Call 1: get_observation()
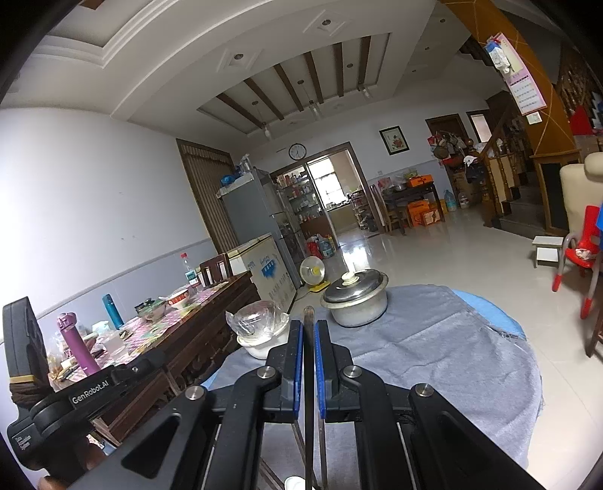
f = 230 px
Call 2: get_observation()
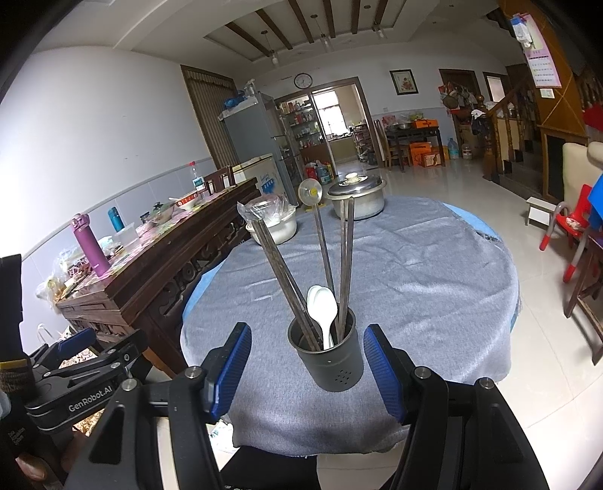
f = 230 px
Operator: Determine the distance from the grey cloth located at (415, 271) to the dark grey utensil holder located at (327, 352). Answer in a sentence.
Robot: The grey cloth located at (415, 271) and the dark grey utensil holder located at (327, 352) are 0.30 m apart.
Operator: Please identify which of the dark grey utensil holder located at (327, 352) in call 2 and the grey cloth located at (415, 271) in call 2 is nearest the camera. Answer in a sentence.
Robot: The nearer to the camera, of the dark grey utensil holder located at (327, 352) in call 2 and the grey cloth located at (415, 271) in call 2, is the dark grey utensil holder.
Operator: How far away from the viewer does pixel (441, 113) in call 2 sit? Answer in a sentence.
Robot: The range from the camera to pixel (441, 113) in call 2 is 3.42 m.
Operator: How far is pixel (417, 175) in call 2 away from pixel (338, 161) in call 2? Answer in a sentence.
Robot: The direct distance between pixel (417, 175) in call 2 and pixel (338, 161) in call 2 works out to 2.13 m.
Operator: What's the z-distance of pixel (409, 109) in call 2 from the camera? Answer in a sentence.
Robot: The depth at pixel (409, 109) in call 2 is 3.58 m.
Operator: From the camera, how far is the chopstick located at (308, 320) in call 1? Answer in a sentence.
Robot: Seen from the camera, the chopstick located at (308, 320) in call 1 lies at a depth of 0.12 m.
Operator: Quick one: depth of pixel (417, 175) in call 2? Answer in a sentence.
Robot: In camera coordinates, pixel (417, 175) in call 2 has a depth of 3.22 m.
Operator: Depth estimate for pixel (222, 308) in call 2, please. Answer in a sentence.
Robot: Measured from the camera, pixel (222, 308) in call 2 is 0.54 m away.
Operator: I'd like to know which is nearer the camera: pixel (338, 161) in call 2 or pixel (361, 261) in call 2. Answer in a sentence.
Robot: Comparing pixel (338, 161) in call 2 with pixel (361, 261) in call 2, the nearer to the camera is pixel (361, 261) in call 2.
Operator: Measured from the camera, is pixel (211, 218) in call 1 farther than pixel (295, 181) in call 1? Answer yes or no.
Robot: no
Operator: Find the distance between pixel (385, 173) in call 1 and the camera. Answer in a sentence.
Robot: Measured from the camera, pixel (385, 173) in call 1 is 4.32 m away.
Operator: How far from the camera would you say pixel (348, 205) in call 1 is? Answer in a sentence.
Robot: Measured from the camera, pixel (348, 205) in call 1 is 4.99 m away.
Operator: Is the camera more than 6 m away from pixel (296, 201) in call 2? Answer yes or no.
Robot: no
